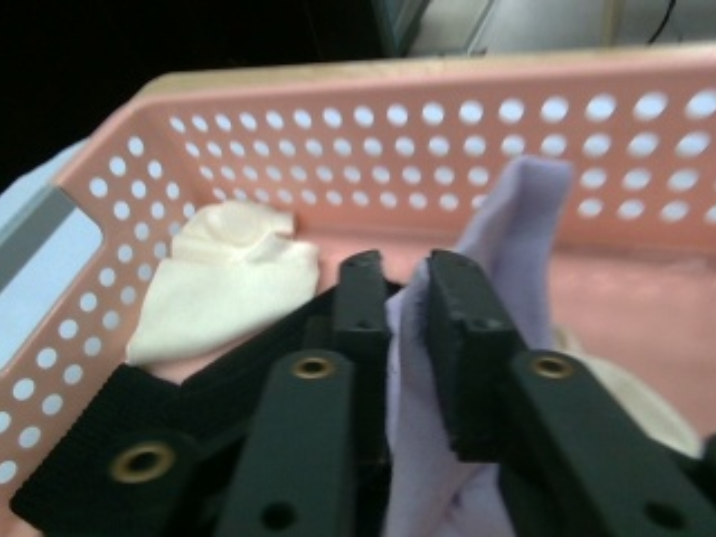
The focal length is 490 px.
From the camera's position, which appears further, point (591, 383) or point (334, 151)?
point (334, 151)

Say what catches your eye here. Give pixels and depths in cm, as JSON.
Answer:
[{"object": "cream sock", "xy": [218, 283], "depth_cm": 24.2}, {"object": "pink perforated plastic basket", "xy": [663, 146], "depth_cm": 16.6}]

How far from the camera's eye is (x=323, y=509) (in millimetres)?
49

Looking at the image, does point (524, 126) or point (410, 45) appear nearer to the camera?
point (524, 126)

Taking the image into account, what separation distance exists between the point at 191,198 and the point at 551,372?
0.805ft

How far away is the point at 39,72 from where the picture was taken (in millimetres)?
1044

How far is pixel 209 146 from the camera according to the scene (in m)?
0.248

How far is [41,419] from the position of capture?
0.210m

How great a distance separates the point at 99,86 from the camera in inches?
46.01

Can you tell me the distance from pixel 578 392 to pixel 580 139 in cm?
13.7

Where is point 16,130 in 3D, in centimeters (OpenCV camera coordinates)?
(-70.7, -28.6, 101.3)

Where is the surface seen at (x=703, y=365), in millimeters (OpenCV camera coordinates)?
(121, 34, 167)

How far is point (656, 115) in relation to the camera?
0.159 m

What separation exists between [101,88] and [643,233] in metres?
1.291

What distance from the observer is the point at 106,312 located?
0.770ft

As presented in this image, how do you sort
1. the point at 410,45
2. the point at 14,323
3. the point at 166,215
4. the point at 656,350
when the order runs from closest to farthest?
the point at 656,350
the point at 166,215
the point at 14,323
the point at 410,45

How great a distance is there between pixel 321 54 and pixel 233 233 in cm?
121.8

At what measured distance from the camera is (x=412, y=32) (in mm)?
1617
